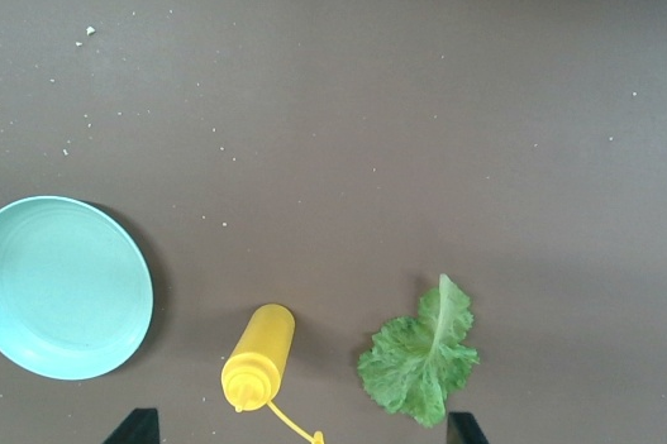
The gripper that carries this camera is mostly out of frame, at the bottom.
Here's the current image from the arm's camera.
In which direction and by how much should the end effector translate sideways to align with the green lettuce leaf?
right 96 millimetres
How far does the hand need to go straight ahead to be even with the green lettuce leaf?
331 millimetres
How far is the yellow plastic squeeze bottle from where the fingertips are?
228 millimetres
